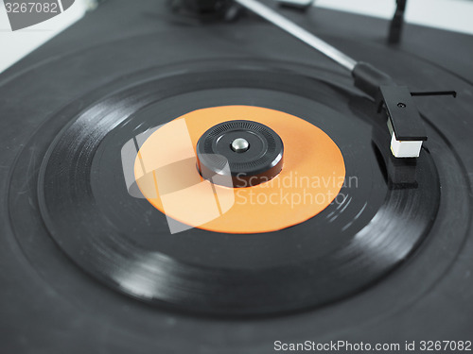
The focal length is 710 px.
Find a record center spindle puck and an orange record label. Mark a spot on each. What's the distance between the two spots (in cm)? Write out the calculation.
Record center spindle puck: at (239, 154), depth ≈ 31.4 cm
Orange record label: at (238, 204), depth ≈ 30.0 cm
Offset in the image plane ≈ 2.2 cm
Depth offset = 31.4 − 30.0 = 1.4 cm
Distance = √(offset in the image plane² + depth offset²) = √(2.2² + 1.4²) = 2.6 cm
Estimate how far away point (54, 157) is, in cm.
31.9
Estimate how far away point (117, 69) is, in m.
0.385
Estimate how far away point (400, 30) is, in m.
0.411
